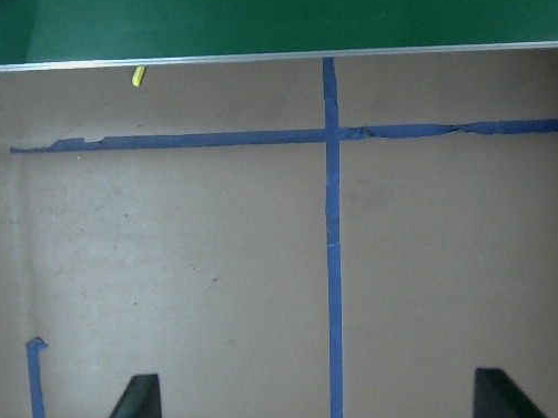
What's the as-the-crow-flies distance from the point at x=415, y=226 to the point at x=453, y=129 (meters)? Tell me briefly. About 0.08 m apart.
What's the depth to the point at x=332, y=297 (meters)? Tell me briefly. 0.41 m, roughly.
How far is the point at x=453, y=129 from me, looking through this camera (meters)? Tell me briefly. Estimated at 0.39 m.
